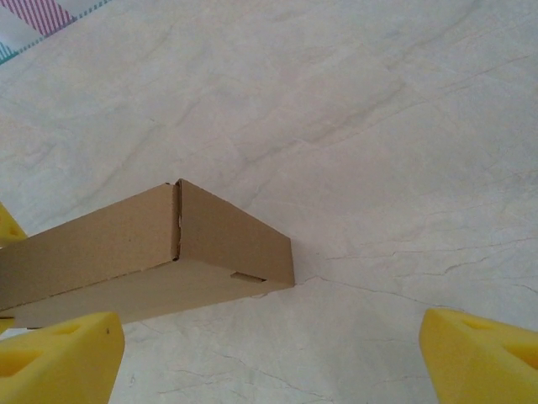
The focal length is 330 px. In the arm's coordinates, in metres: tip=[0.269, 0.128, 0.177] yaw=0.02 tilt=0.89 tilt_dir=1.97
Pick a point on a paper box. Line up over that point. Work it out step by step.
Paper box: at (168, 244)
Going straight down, the gripper lands at: (366, 323)
Error right in the image ≈ -0.060 m
Error up in the image ≈ 0.035 m
Image right, in the arm's axes = (cos(yaw), sin(yaw)) = (cos(0.02), sin(0.02)) = (1.000, 0.020)
Image up, in the arm's axes = (-sin(yaw), cos(yaw)) = (-0.020, 1.000)
Move = error right · image right + error up · image up = -0.060 · (1.000, 0.020) + 0.035 · (-0.020, 1.000) = (-0.061, 0.034) m
New position = tip + move = (0.269, 0.128) + (-0.061, 0.034) = (0.208, 0.162) m
Distance to move = √((-0.061)² + 0.034²) = 0.070 m
Lined up before moving (within 0.02 m)? 0.070 ≥ 0.02, so no
